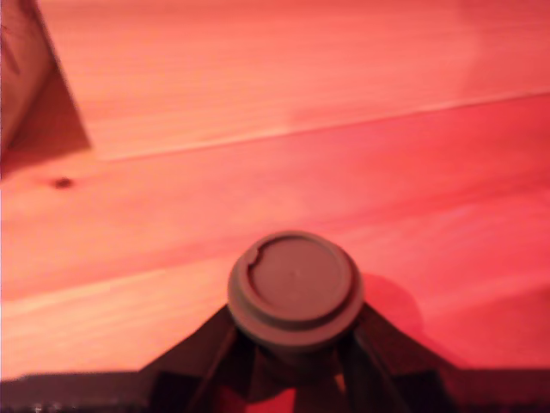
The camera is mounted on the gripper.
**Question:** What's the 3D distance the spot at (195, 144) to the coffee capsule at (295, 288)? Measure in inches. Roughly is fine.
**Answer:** About 6 inches

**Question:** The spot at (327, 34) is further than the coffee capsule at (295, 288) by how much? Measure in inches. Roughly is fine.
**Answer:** About 4 inches

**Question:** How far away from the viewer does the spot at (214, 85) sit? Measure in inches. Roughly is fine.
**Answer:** About 8 inches

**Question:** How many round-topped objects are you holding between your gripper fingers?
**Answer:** Just one.

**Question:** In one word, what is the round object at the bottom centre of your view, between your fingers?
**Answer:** Capsule.

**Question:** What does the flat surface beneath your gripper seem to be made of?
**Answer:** It seems to be made of wooden planks.

